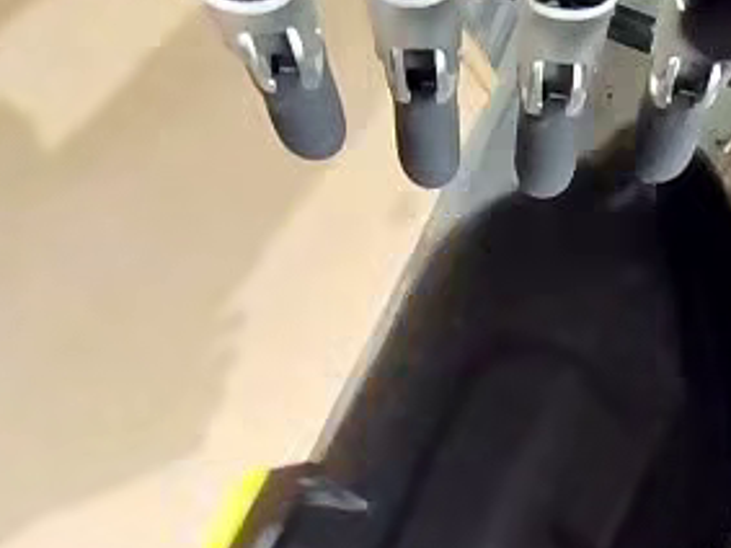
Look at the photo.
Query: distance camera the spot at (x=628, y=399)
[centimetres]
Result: Around 16.9 cm.
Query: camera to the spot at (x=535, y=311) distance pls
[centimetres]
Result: Around 17.3 cm.
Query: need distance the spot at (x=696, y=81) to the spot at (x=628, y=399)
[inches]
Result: Around 2.8 in.
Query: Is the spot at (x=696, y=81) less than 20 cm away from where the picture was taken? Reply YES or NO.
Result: YES.
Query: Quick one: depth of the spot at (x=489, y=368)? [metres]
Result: Around 0.173 m.
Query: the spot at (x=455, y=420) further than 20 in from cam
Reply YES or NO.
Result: NO.
